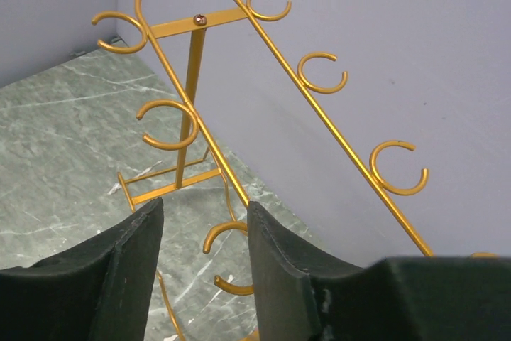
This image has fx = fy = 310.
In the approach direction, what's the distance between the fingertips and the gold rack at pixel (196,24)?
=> approx. 135 millimeters
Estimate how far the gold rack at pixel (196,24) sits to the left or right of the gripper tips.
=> left 9 millimeters
